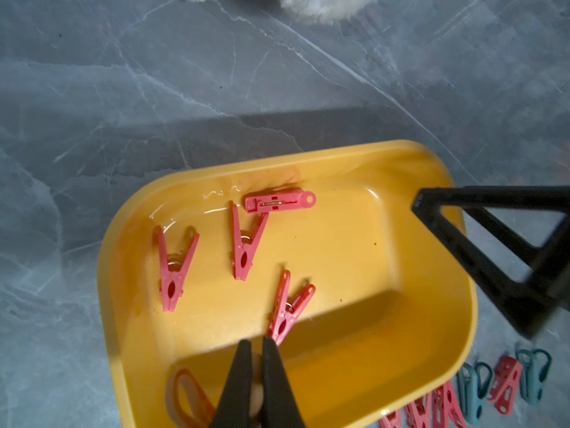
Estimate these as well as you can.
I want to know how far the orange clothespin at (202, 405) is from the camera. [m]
0.094m

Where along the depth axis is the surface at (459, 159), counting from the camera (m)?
0.298m

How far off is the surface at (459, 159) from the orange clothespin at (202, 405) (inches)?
13.2in

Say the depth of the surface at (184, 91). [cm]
19.1cm

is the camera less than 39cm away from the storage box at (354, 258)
yes

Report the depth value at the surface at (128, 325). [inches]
4.7in

